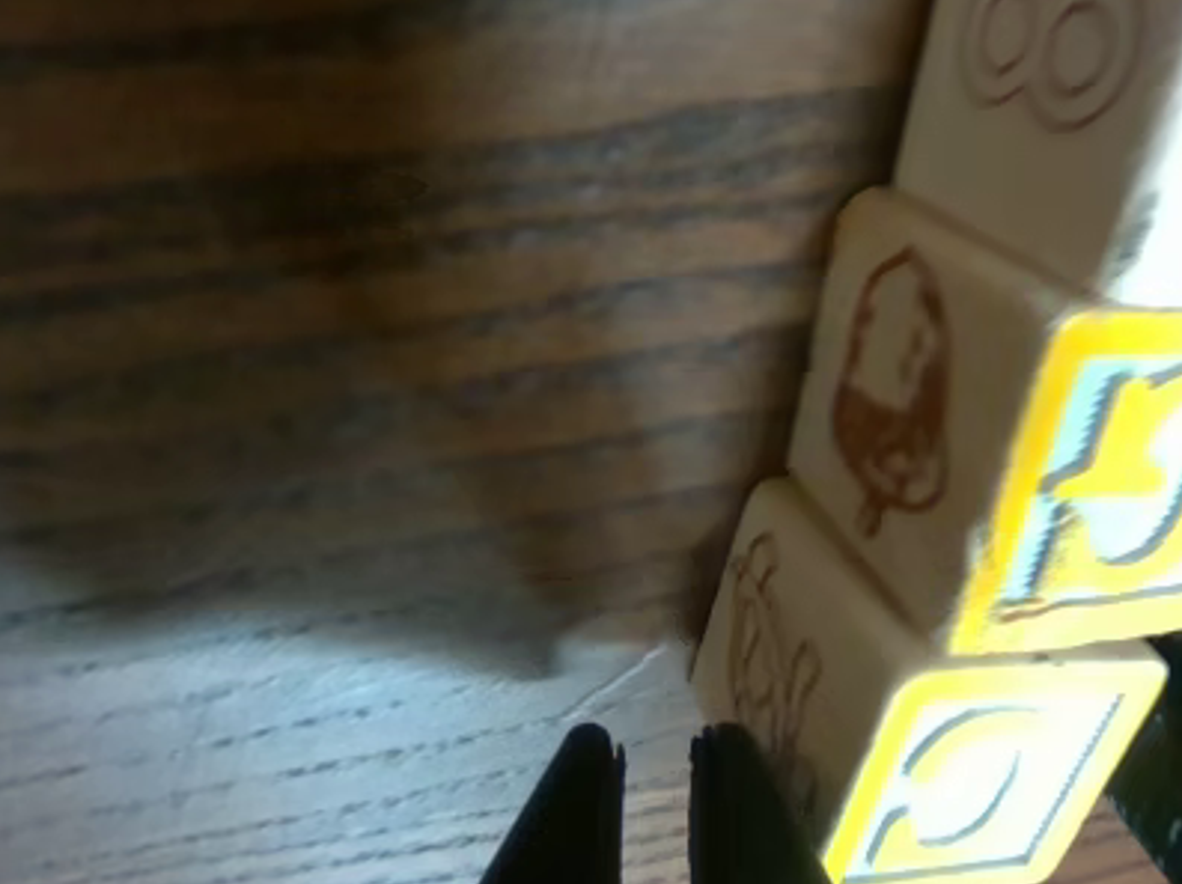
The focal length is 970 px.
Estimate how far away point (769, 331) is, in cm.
9.2
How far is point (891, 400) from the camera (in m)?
0.08
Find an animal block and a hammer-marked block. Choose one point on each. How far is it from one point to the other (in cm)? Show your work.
Animal block: at (1049, 447), depth ≈ 6.8 cm
Hammer-marked block: at (945, 757), depth ≈ 8.2 cm
Difference in the image plane ≈ 2.7 cm
Depth difference = 8.2 − 6.8 = 1.4 cm
Straight-line distance = √(difference in the image plane² + depth difference²) = √(2.7² + 1.4²) = 3.0 cm
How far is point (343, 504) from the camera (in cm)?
8.7
